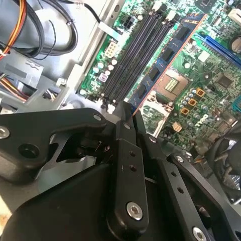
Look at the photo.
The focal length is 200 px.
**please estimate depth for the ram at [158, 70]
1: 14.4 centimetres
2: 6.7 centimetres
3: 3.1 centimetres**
1

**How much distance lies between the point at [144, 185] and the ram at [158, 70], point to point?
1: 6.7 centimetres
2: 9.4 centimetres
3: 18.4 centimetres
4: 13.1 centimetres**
2

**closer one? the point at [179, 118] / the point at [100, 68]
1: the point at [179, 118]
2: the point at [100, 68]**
2

